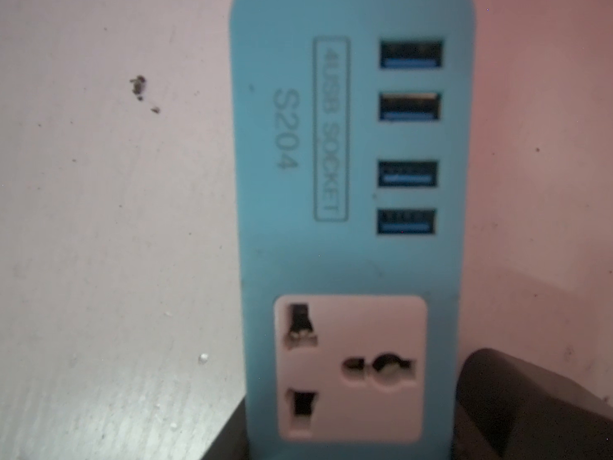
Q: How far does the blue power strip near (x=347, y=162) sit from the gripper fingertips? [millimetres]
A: The blue power strip near (x=347, y=162) is 74 mm away.
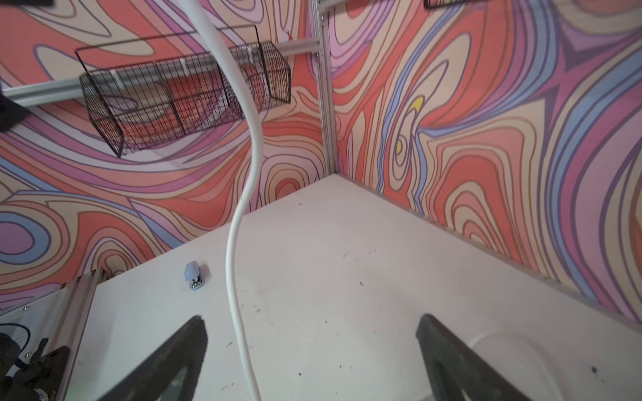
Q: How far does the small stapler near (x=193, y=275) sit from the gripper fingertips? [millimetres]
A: The small stapler near (x=193, y=275) is 441 mm away.
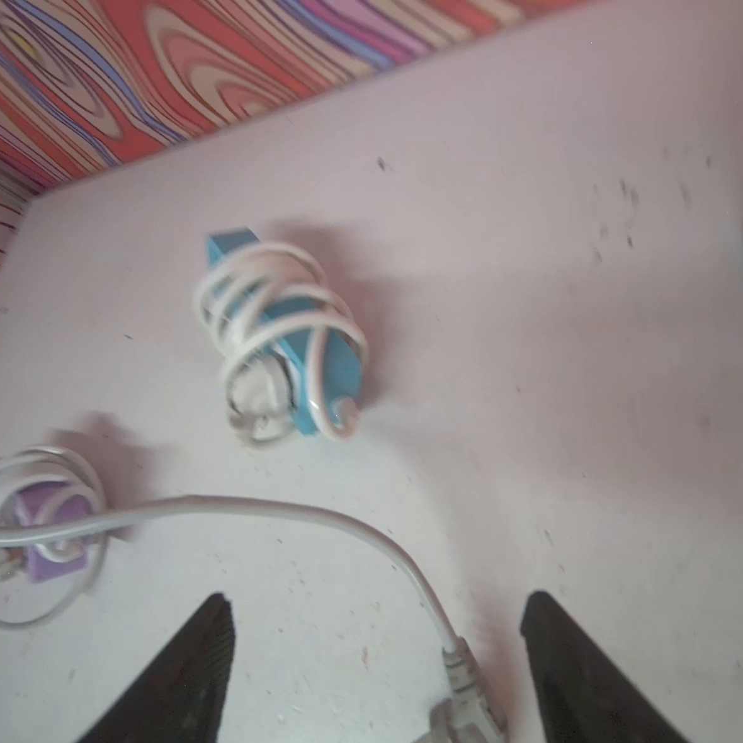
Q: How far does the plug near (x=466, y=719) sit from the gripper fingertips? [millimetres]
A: The plug near (x=466, y=719) is 141 mm away.
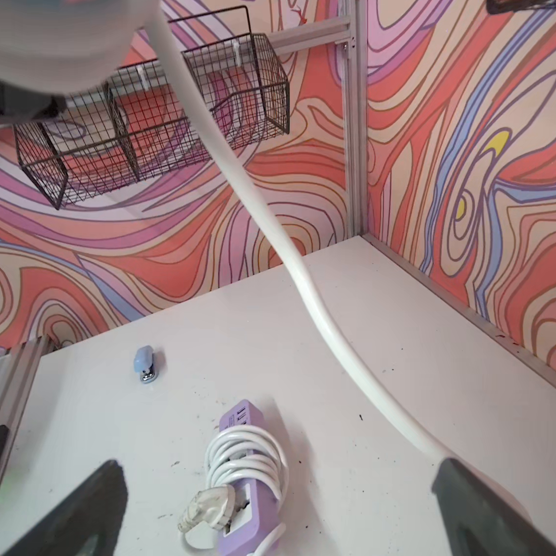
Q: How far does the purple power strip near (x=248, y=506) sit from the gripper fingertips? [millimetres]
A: The purple power strip near (x=248, y=506) is 248 mm away.
